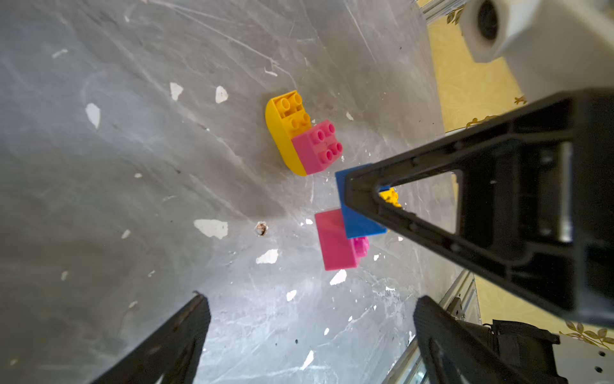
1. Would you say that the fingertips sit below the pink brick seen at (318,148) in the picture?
Yes
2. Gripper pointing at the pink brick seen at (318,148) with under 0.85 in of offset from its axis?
No
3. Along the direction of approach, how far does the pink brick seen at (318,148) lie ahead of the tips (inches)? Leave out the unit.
3.9
